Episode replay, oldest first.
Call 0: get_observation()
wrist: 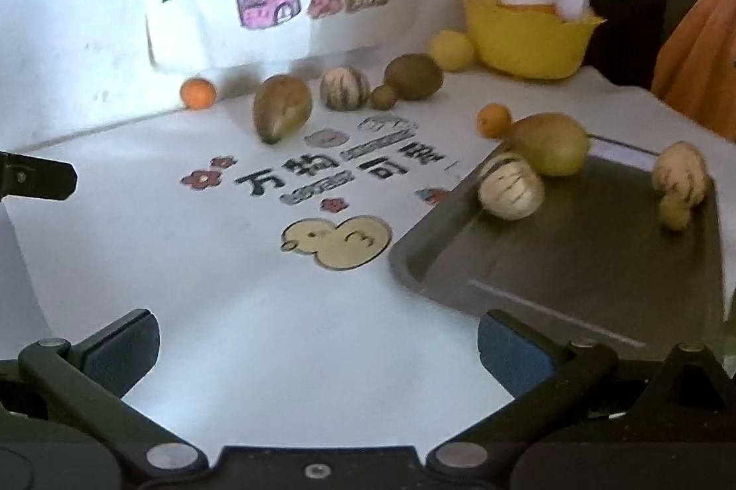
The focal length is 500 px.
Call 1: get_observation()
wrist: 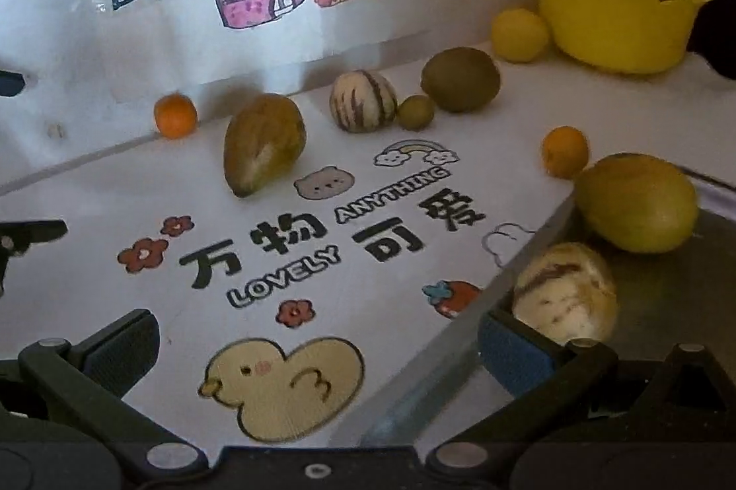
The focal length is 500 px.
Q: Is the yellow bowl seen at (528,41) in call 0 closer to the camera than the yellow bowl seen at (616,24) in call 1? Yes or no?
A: no
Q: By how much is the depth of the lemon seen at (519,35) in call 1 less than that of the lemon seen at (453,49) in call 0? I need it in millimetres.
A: 170 mm
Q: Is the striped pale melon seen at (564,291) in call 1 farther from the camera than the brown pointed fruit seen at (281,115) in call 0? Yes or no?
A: no
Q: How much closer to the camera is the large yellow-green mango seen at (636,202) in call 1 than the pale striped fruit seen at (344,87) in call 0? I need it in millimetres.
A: 278 mm
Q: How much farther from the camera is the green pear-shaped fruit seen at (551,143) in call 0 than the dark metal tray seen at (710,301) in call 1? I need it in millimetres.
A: 174 mm
